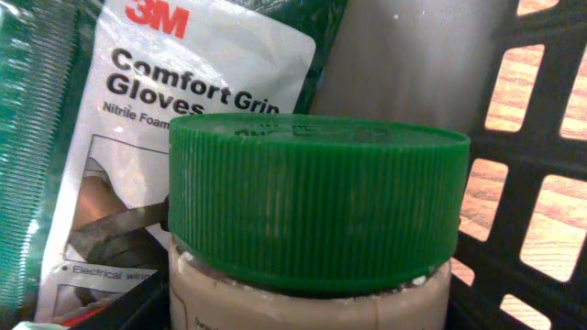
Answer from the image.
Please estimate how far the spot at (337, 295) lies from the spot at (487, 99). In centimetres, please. About 8.8 cm.
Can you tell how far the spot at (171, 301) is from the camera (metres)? 0.066 m, roughly.
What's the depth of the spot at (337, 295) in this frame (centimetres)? About 5.2 cm.
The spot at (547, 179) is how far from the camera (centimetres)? It's 8.1 cm away.
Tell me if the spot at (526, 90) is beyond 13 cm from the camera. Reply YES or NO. NO.
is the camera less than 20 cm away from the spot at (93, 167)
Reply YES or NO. YES.
